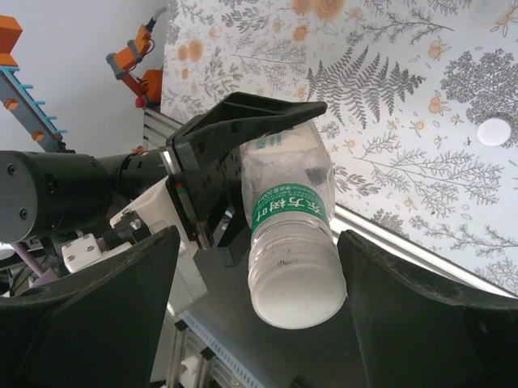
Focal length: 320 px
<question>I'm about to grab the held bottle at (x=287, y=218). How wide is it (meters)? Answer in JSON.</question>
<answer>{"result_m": 0.038}</answer>
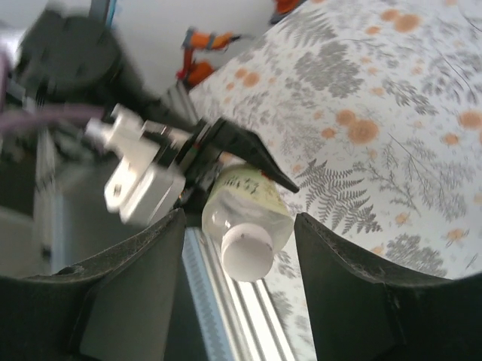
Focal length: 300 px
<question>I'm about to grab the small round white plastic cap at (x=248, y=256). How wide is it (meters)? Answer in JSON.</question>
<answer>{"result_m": 0.029}</answer>
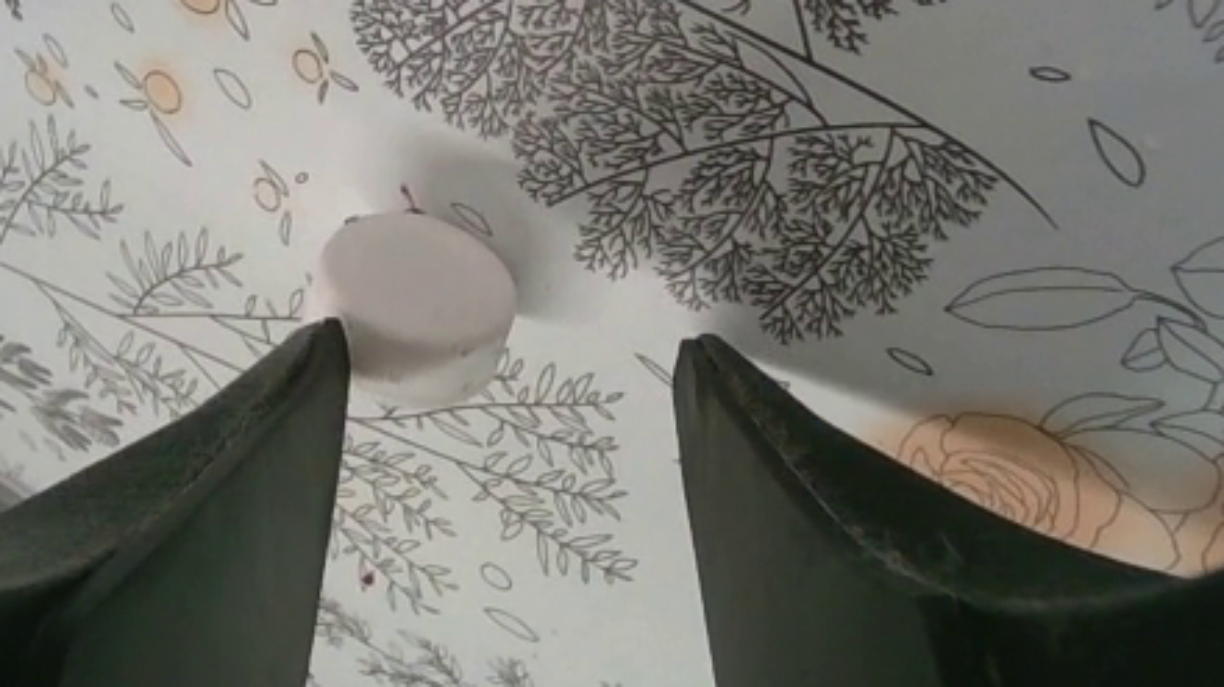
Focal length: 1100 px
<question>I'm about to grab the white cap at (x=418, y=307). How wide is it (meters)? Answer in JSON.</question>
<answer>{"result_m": 0.030}</answer>
